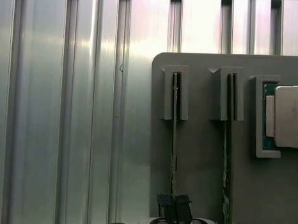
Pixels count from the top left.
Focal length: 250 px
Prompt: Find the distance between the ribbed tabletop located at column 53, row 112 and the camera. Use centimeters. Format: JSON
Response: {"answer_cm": 19.3}

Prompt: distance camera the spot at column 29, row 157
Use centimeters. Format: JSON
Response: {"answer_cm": 19.3}

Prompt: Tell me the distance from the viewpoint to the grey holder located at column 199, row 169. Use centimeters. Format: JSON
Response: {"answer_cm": 18.2}

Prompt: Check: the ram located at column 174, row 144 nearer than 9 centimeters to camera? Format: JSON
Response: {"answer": false}

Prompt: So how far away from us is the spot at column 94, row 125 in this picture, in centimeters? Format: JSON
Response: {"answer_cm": 19.3}

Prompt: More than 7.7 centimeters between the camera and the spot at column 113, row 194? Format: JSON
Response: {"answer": true}

